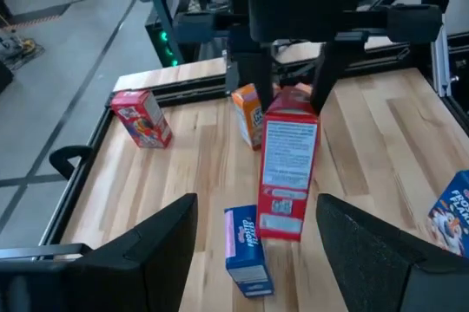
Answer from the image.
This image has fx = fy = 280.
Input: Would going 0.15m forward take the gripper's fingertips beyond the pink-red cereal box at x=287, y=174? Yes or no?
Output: Yes.
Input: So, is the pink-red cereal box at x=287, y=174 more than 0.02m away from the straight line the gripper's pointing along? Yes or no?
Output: Yes.
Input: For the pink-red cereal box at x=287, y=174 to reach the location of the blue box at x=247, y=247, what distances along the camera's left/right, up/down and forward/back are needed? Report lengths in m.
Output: Left by 0.030m; down by 0.081m; forward by 0.071m.
